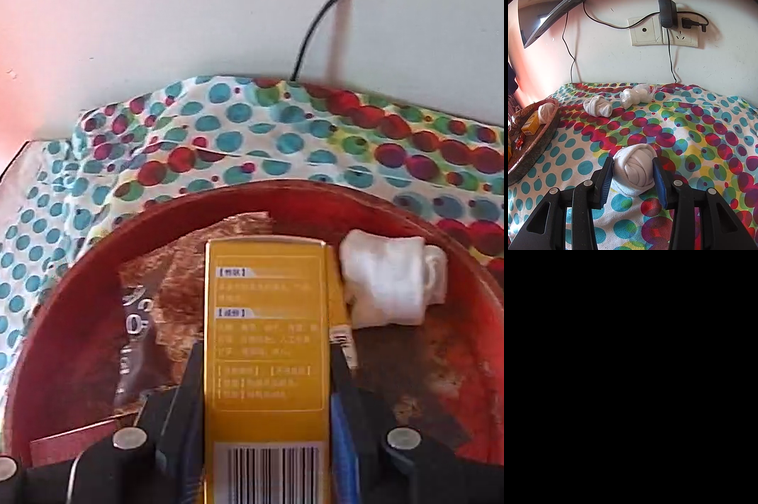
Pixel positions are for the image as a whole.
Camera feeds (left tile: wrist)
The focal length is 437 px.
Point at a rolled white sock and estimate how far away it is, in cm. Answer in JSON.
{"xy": [389, 281], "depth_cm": 25.0}
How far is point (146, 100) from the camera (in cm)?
48.1
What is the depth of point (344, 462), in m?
0.078
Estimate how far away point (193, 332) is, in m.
0.215
